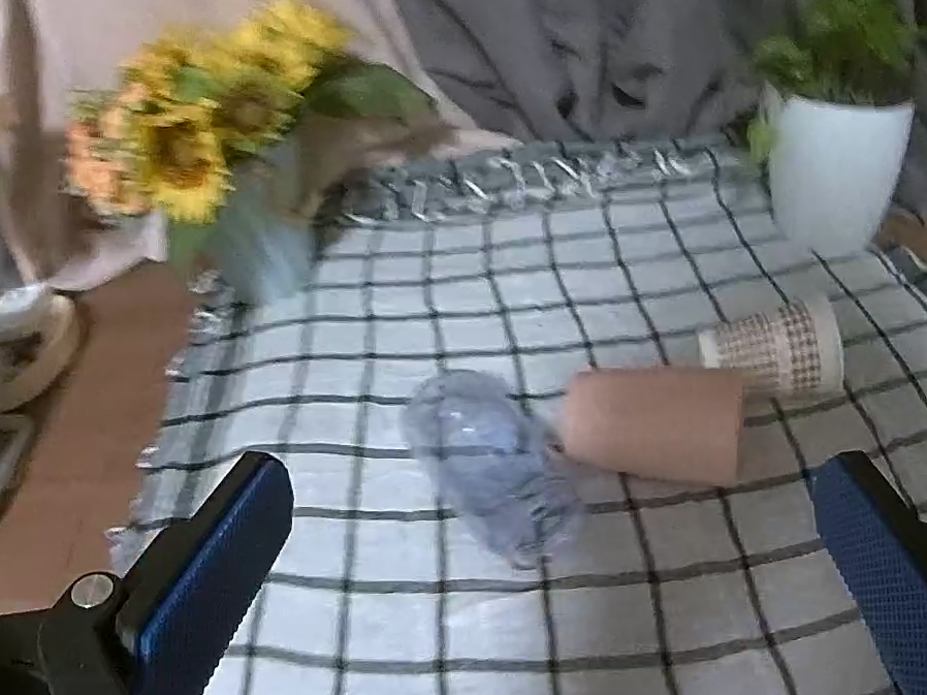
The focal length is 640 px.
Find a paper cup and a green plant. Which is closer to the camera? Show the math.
Paper cup: at (787, 351), depth ~ 39.7 cm
Green plant: at (850, 49), depth ~ 46.9 cm
Compare the depths: 39.7 < 46.9
Closer: paper cup
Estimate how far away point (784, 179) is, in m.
0.557
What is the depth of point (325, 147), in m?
0.629
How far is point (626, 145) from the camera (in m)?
0.693
